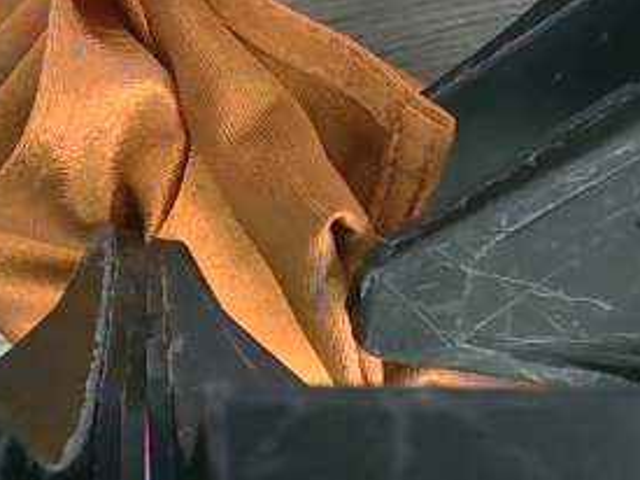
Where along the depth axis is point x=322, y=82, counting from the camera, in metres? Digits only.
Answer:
0.135
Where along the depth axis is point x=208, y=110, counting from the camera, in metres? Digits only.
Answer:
0.135
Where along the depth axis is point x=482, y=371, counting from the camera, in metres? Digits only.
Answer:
0.124
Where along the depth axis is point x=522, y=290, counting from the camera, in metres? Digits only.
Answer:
0.118
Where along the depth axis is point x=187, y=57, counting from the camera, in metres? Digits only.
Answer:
0.138
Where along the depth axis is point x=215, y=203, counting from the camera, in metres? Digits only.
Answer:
0.139
